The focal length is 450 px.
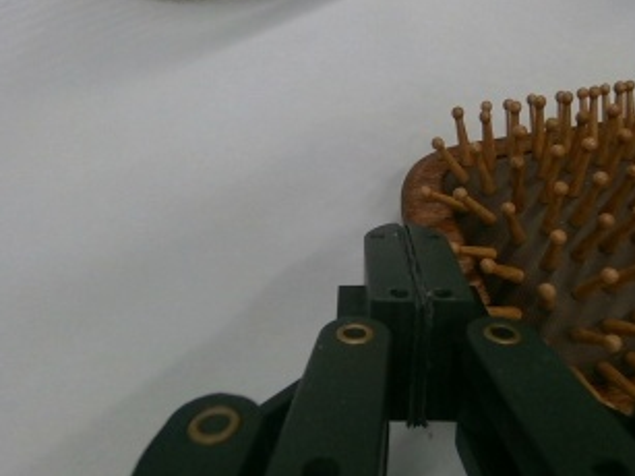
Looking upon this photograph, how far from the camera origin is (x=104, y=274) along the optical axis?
0.129 meters

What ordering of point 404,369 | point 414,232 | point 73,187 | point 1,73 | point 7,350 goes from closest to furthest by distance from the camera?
point 404,369 < point 414,232 < point 7,350 < point 73,187 < point 1,73

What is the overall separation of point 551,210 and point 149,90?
0.145 metres

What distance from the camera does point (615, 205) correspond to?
0.323 feet

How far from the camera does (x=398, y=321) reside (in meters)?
0.075

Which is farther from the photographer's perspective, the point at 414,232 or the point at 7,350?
the point at 7,350

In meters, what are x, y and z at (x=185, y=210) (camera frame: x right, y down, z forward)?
(-0.040, -0.009, 0.140)

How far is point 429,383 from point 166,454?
4.2 cm

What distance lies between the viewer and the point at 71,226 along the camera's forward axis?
139mm

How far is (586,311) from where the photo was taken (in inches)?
3.57

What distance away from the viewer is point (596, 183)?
9.8 cm

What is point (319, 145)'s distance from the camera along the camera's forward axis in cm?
15.3

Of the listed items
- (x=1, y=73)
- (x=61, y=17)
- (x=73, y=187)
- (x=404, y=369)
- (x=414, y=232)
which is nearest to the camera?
(x=404, y=369)

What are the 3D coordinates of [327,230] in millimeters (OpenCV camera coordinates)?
(3, -2, 133)

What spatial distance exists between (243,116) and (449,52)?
88 millimetres

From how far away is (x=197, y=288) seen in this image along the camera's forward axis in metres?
0.125

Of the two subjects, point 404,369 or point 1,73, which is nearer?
point 404,369

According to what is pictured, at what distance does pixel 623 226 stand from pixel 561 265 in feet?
0.054

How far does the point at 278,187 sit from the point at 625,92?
0.335ft

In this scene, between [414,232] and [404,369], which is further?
[414,232]

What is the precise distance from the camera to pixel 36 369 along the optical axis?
11.5 centimetres

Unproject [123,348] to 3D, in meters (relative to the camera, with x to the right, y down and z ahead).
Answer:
(-0.048, 0.028, 0.117)

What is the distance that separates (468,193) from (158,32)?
5.94 inches
